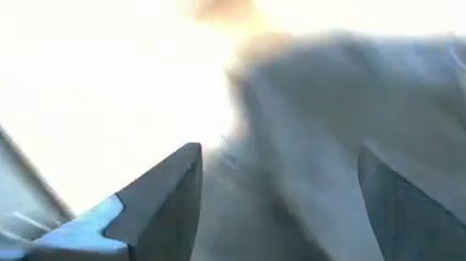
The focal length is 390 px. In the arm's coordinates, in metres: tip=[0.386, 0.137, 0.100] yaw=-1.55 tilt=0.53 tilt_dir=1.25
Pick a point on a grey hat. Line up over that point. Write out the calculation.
Grey hat: pixel (373, 136)
Where the gripper would land: (372, 102)
Error right in the image: about 0.003 m
Error up in the image: about -0.018 m
Image right, in the arm's axes = (cos(yaw), sin(yaw)) = (cos(-1.55), sin(-1.55)) = (0.021, -1.000)
Image up, in the arm's axes = (-sin(yaw), cos(yaw)) = (1.000, 0.021)
Move = error right * image right + error up * image up = 0.003 * (0.021, -1.000) + (-0.018) * (1.000, 0.021) = (-0.018, -0.003) m
Target = tip + move = (0.386, 0.137) + (-0.018, -0.003) = (0.368, 0.134) m
Distance to move = sqrt((-0.018)^2 + (-0.003)^2) = 0.018 m
Lined up before moving (within 0.02 m)? 0.018 < 0.02, so yes
